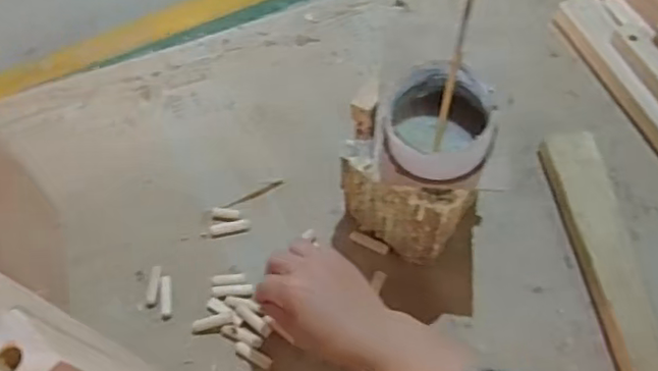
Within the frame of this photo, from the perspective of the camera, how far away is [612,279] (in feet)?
1.955

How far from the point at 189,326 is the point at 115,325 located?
0.072 metres

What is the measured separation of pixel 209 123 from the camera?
72.6 cm

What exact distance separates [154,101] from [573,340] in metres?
0.522

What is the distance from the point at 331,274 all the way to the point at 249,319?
0.470 ft

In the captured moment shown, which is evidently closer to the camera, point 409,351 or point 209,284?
point 409,351

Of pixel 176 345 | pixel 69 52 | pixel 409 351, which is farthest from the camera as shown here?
pixel 69 52

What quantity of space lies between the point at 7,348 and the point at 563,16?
72.3 centimetres

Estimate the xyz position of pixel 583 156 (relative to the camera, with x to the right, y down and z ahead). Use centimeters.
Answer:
(26.2, -3.0, 64.5)

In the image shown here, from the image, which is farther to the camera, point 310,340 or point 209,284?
point 209,284

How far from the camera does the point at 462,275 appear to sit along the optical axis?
2.029 feet

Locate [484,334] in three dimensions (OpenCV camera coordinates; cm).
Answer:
(14.7, 14.1, 59.4)

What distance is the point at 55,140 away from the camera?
71.3 cm

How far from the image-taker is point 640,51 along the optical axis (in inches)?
26.89

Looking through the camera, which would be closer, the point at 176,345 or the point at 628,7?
the point at 176,345

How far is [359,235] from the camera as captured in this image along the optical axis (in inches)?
25.23

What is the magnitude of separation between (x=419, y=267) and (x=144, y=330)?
275mm

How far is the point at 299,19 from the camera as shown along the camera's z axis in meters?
0.797

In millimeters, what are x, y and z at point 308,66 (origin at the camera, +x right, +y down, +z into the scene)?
(-25, -145, 764)

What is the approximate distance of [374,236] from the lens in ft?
2.081

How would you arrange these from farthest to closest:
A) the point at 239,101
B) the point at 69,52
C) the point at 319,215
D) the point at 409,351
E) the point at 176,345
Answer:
the point at 69,52 > the point at 239,101 > the point at 319,215 > the point at 176,345 > the point at 409,351

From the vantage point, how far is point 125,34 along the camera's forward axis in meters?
1.914

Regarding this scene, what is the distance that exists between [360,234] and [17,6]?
1.749 metres
